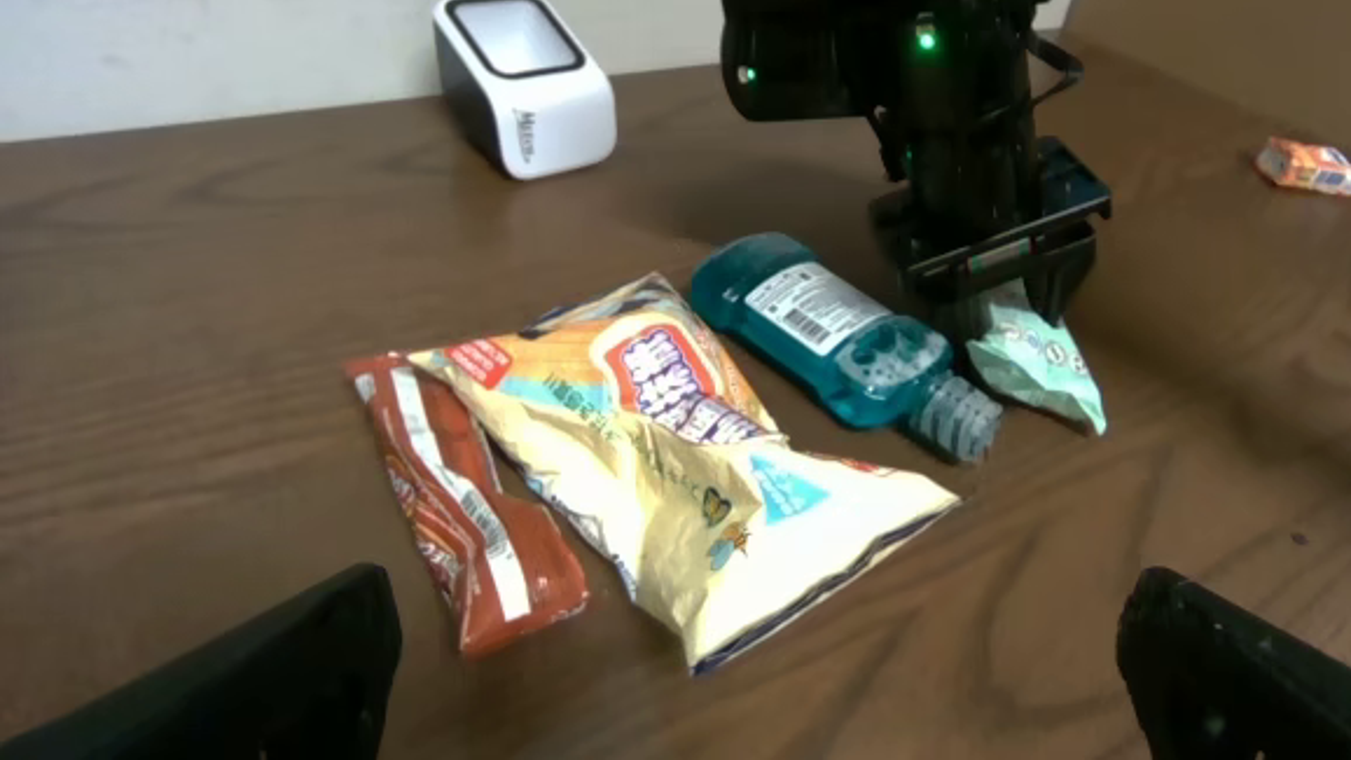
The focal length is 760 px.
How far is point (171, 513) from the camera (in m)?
0.290
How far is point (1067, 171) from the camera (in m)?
0.351
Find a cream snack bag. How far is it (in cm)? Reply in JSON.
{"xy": [739, 524], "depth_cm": 24.5}
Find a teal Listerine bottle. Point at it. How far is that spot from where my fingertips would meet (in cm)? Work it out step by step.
Where the fingertips would meet: at (745, 609), depth: about 9.5 cm
Teal Listerine bottle: at (858, 351), depth: about 36.6 cm
Forward = object depth - fingertip depth = 36.6 - 9.5 = 27.1 cm
Right of the fingertips: about 5.2 cm
Down from the fingertips: about -2.8 cm
Distance = sqrt(forward^2 + right^2 + down^2) = sqrt(27.1^2 + 5.2^2 + (-2.8)^2) = 27.7 cm
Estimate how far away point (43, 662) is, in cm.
24.3
